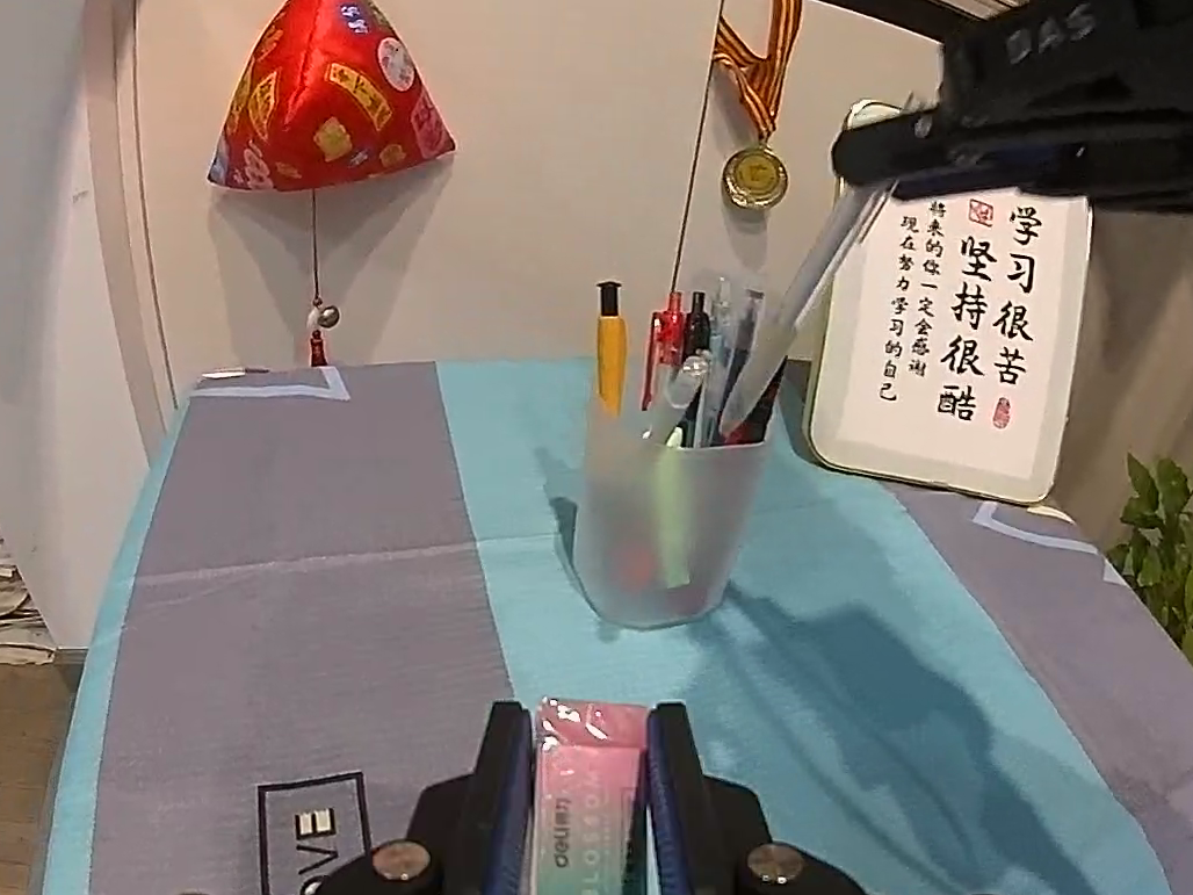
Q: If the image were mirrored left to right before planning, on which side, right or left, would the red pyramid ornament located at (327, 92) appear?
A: right
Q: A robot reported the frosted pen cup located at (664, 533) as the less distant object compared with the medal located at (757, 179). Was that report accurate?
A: yes
